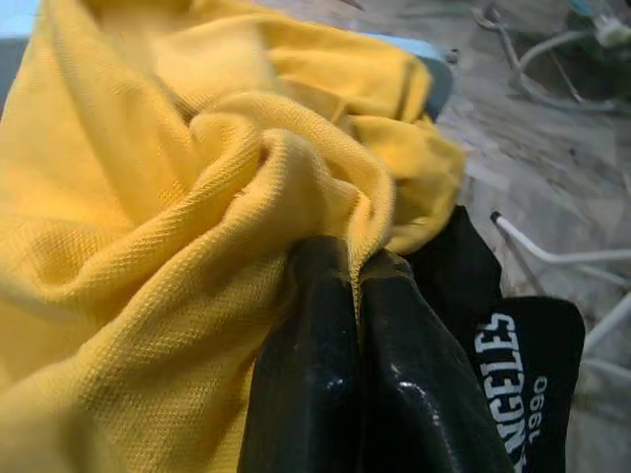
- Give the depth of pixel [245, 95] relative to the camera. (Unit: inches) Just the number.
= 4.3
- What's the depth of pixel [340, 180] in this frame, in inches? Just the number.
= 3.9
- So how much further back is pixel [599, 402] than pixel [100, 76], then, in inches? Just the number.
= 30.4
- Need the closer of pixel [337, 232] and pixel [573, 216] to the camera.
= pixel [337, 232]
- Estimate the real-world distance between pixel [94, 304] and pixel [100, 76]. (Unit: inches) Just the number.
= 2.8
